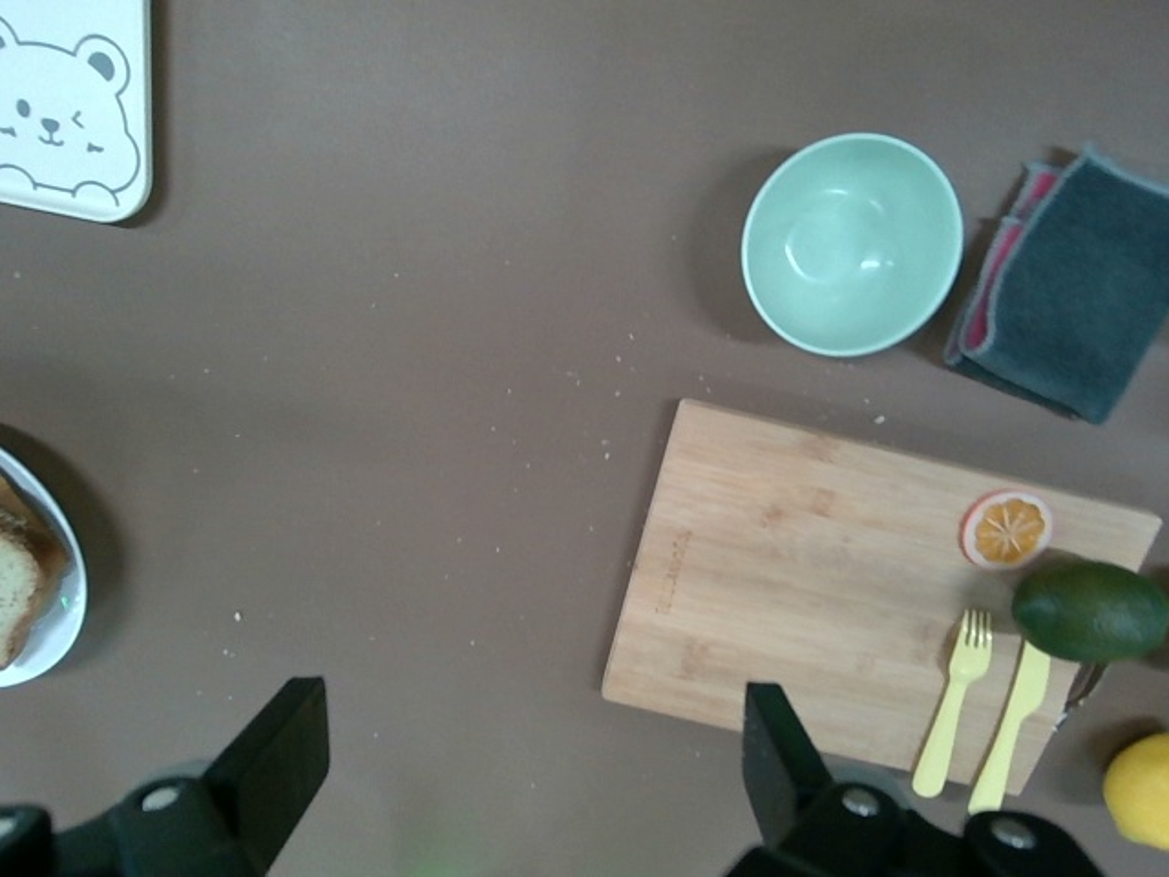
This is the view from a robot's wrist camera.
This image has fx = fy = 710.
I'm about to grab the green bowl at [853, 227]. How wide is it? Give it in inches. Just the number.
Answer:
5
Would you say the green bowl at [853, 227] or the plate at [59, 625] is farther from the camera?
Answer:
plate
Looking at this photo, what's the depth of the fork at [972, 647]? Give it in inches. Just the number.
Answer:
19
How far is the avocado at [1082, 611] from where the picture was taken? Give it in inches. Just the number.
Answer:
17
How far is the avocado at [1082, 611] from the green bowl at [853, 227]? Give it in inches. Just the number.
Answer:
11
